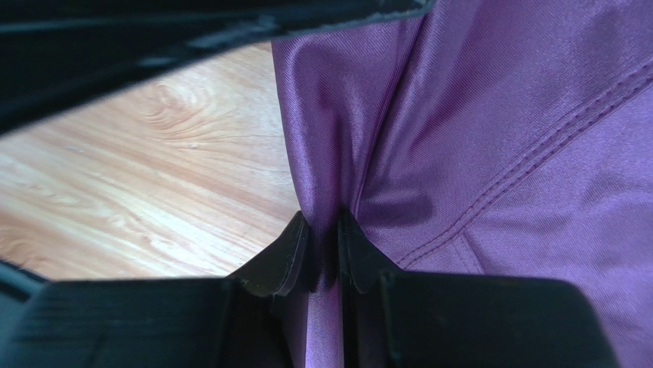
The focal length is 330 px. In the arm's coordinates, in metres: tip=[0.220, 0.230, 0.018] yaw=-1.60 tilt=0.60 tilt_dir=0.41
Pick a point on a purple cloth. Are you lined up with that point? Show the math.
Purple cloth: pixel (468, 111)
Where the gripper would land if lowered straight down: (326, 212)
Gap right in the image ≈ 0.058 m
Gap up in the image ≈ 0.050 m
Image right, in the arm's axes = (cos(yaw), sin(yaw)) = (cos(-1.60), sin(-1.60)) = (-0.029, -1.000)
Image up, in the arm's axes = (-sin(yaw), cos(yaw)) = (1.000, -0.029)
Move = gap right · image right + gap up · image up = 0.058 · (-0.029, -1.000) + 0.050 · (1.000, -0.029) = (0.048, -0.059) m
New position = tip + move = (0.220, 0.230) + (0.048, -0.059) = (0.268, 0.171) m
Distance to move = √(0.048² + (-0.059)²) = 0.076 m
Lined up (within 0.02 m)? 0.076 ≥ 0.02, so no
